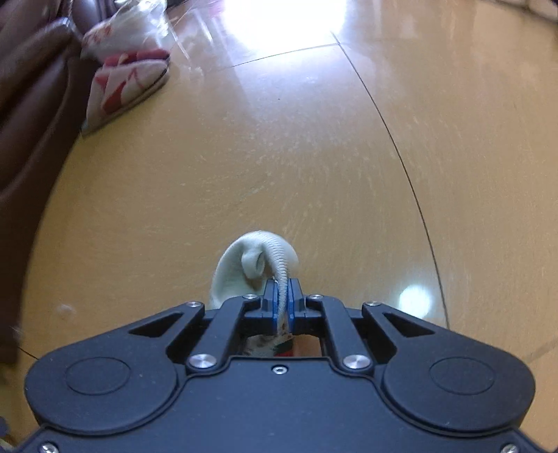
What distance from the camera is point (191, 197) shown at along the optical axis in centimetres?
24.4

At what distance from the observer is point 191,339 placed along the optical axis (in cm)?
7.4

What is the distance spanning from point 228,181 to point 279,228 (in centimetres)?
7.4

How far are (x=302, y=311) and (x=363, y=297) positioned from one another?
0.293 ft

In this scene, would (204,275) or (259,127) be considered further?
(259,127)

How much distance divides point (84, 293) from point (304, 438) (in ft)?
1.011

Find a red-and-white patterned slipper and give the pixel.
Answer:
(119, 83)

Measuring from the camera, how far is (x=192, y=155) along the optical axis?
0.271 meters

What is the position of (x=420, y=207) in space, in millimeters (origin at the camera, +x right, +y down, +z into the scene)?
(111, -16, 185)

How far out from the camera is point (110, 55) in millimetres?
409

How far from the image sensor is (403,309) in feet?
0.518

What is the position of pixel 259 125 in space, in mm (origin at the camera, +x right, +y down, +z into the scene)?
(-23, -110, 265)

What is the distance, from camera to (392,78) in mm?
256

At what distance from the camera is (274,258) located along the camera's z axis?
127 millimetres

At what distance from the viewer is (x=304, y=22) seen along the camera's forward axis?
0.383 metres

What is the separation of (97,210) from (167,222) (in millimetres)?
139

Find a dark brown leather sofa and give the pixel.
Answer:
(27, 121)

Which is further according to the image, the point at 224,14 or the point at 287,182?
the point at 224,14
